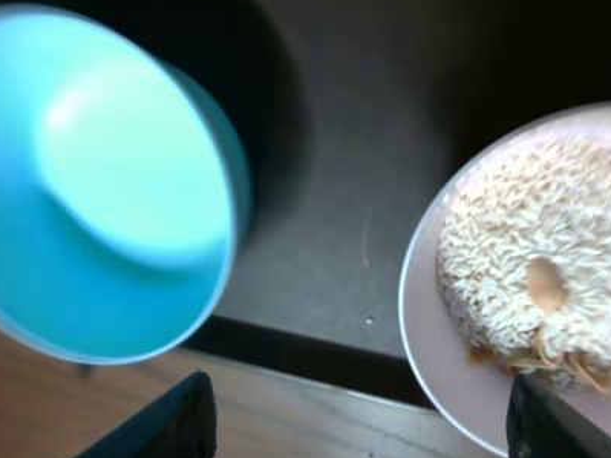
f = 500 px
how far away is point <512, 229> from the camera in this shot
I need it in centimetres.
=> roughly 17.0 centimetres
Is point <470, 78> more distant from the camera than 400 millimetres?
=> no
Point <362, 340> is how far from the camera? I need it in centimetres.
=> roughly 21.1 centimetres
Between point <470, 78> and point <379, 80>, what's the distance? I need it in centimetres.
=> roughly 3.3 centimetres
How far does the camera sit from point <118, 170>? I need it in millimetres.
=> roughly 215 millimetres
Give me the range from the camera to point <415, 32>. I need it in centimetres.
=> roughly 17.2 centimetres
